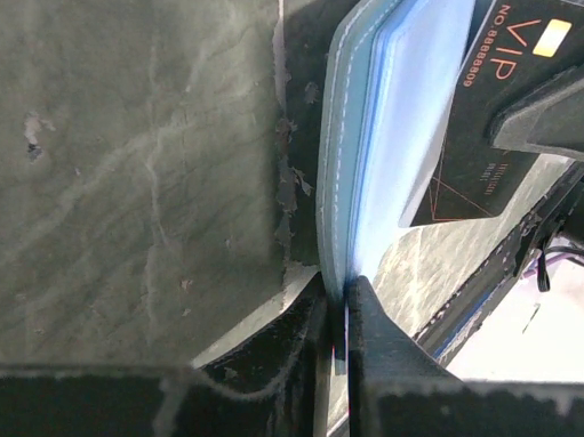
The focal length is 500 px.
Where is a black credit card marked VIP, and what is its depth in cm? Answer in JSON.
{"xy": [486, 97], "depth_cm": 15.8}
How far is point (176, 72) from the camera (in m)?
0.084
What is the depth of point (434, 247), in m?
0.247
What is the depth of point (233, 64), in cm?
9.3
